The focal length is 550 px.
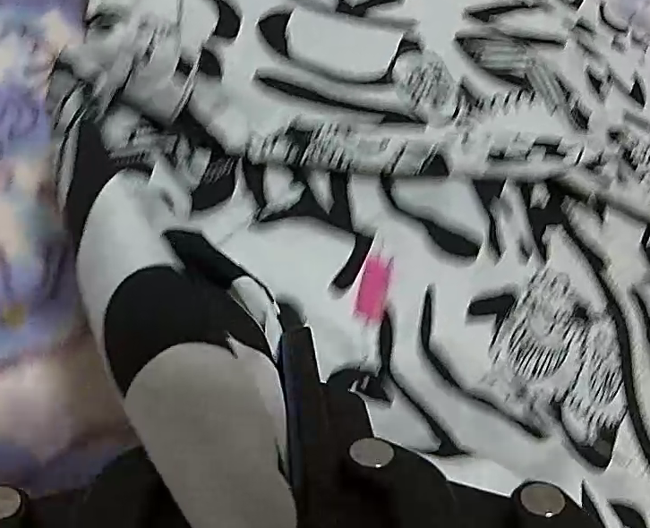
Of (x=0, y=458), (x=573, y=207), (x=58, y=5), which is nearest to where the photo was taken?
(x=0, y=458)

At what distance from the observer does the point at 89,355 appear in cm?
20.2

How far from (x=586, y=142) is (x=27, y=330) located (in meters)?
0.384

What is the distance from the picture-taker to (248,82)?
29.1cm

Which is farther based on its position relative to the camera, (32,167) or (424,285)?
(424,285)

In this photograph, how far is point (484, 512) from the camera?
0.079 meters

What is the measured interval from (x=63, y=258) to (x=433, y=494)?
197 millimetres

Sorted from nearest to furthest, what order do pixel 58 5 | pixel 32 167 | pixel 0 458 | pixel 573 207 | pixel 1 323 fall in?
1. pixel 0 458
2. pixel 1 323
3. pixel 32 167
4. pixel 58 5
5. pixel 573 207

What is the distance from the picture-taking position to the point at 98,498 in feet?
0.232

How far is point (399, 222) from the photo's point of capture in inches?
11.72

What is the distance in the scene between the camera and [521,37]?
0.396 m

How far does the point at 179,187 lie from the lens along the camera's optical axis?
0.250m

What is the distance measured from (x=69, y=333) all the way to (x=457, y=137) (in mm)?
252

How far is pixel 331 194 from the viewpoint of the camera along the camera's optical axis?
0.288 m

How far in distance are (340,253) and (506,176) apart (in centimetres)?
13.8

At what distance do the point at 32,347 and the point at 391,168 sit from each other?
210 millimetres

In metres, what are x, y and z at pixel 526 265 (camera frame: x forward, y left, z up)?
(0.315, -0.121, -0.003)

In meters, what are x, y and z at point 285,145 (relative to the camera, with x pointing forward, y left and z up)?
(0.284, 0.021, 0.062)

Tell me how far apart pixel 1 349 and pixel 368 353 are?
15.9cm

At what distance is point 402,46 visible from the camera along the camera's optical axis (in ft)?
1.149

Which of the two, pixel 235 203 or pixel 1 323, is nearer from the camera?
pixel 1 323

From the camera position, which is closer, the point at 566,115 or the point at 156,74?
the point at 156,74

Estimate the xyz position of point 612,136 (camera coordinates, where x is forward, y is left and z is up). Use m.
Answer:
(0.401, -0.239, 0.097)
